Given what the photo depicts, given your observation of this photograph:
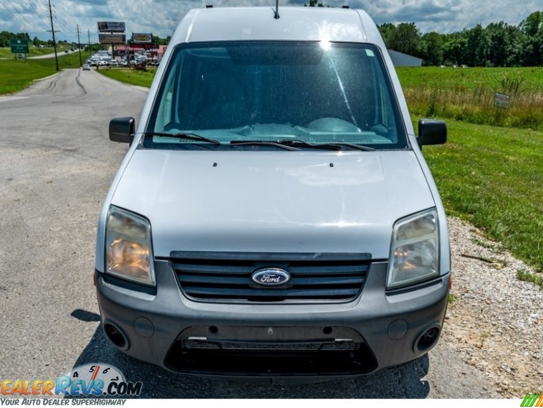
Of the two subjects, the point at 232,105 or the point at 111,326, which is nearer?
the point at 111,326

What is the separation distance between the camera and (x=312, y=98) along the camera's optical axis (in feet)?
11.0

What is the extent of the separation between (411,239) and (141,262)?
1.40 m

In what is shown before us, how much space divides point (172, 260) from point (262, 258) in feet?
1.49

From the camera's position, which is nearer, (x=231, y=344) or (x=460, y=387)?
(x=231, y=344)

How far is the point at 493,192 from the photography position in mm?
6608

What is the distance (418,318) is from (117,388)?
1.80 meters

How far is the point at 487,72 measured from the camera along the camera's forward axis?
55.0m

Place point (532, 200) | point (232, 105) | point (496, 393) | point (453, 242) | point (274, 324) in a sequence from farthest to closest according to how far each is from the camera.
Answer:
1. point (532, 200)
2. point (453, 242)
3. point (232, 105)
4. point (496, 393)
5. point (274, 324)

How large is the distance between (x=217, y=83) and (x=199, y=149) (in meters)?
0.71

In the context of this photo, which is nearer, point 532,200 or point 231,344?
point 231,344

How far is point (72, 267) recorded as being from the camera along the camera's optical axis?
4.40m

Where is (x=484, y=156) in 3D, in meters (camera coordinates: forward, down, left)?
(9.00, -0.92, -4.08)

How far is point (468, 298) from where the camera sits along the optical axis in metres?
3.89

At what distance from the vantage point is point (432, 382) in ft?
9.49

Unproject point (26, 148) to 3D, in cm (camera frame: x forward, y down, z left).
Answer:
(954, -111, 489)

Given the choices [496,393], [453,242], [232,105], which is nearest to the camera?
[496,393]

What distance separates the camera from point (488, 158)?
28.9ft

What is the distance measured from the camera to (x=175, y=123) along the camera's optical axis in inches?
131

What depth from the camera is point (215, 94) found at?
344 centimetres

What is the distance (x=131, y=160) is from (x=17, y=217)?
3495mm

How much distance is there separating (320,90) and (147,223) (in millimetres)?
1642

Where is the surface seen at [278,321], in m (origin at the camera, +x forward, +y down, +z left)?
(2.30, 0.57, -0.04)
